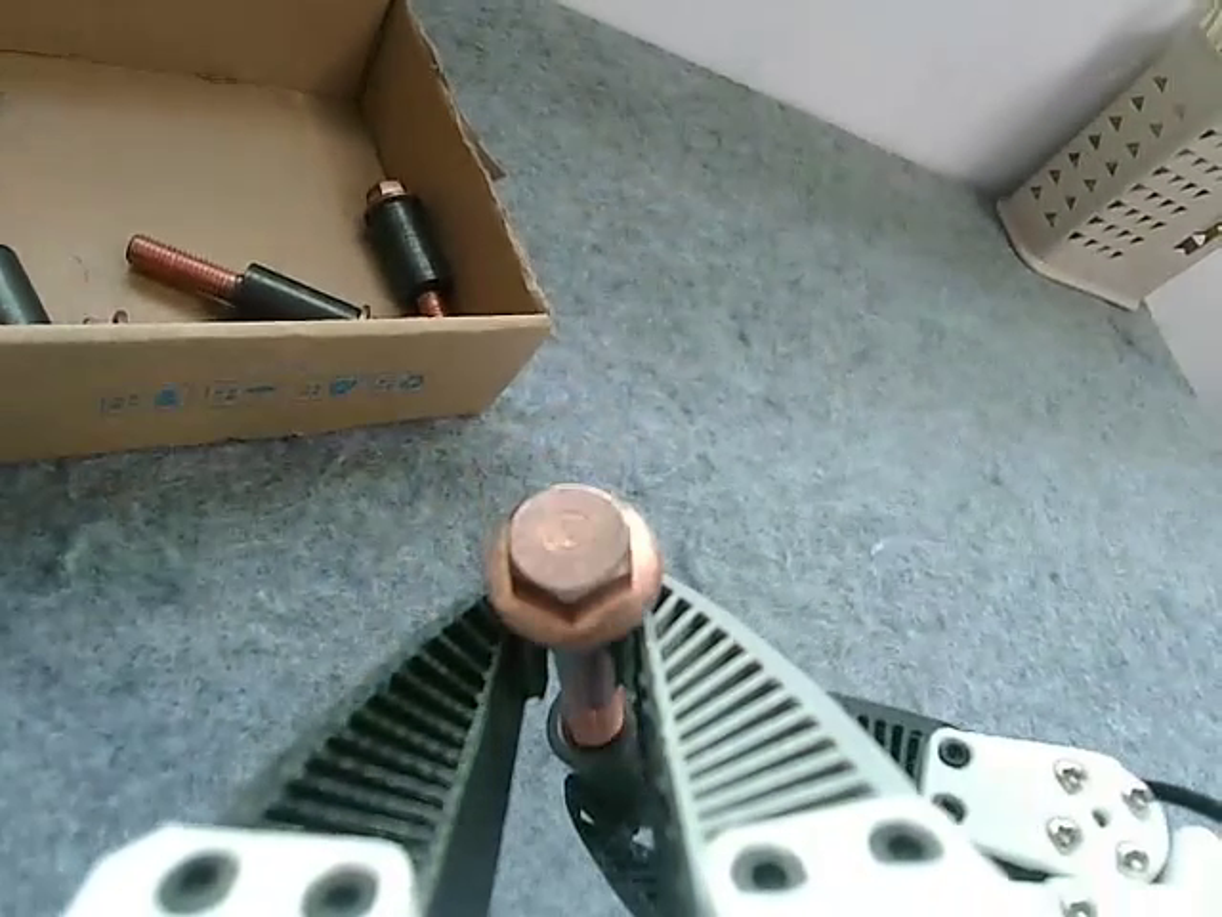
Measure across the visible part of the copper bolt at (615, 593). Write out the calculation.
Physical span ≈ 2.0 cm
Edges: (532, 641), (661, 568)
Apparent span = √((661 − 532)² + (641 − 568)²) = 148 px
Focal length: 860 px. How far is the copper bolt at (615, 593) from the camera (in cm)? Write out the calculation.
Distance from the camera = focal length × physical span ÷ apparent span = 860 × 2.0 ÷ 148 = 11.6 cm
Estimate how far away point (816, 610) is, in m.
0.331
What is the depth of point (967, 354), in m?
0.491
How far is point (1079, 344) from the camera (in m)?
0.578
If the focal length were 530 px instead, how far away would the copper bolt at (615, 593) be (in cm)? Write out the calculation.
Distance from the camera = focal length × physical span ÷ apparent span = 530 × 2.0 ÷ 148 = 7.2 cm
